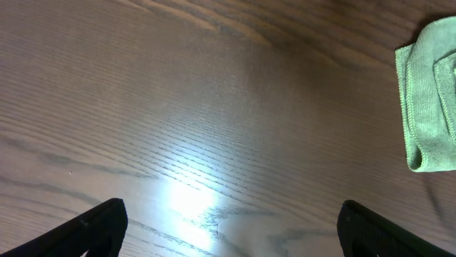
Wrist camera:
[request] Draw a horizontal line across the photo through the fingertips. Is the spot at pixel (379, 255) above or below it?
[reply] below
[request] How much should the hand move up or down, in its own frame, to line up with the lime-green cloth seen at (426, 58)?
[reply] 1.4 inches up
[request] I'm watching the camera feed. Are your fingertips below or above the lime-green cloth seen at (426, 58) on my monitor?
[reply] below
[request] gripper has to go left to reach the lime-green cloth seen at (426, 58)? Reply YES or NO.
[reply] NO
